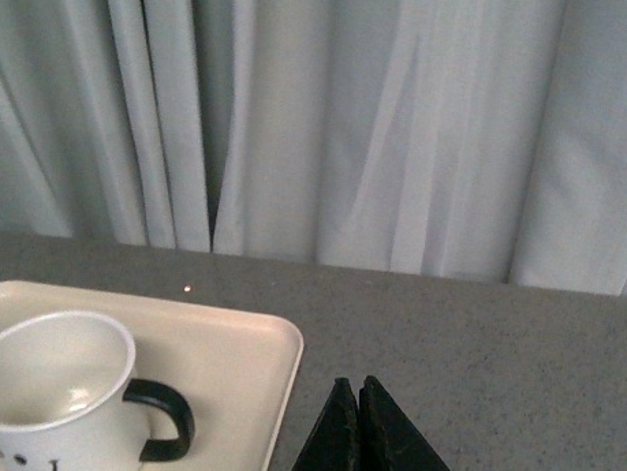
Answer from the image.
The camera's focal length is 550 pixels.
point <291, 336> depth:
17.7 inches
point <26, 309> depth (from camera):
19.4 inches
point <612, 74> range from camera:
14.9 inches
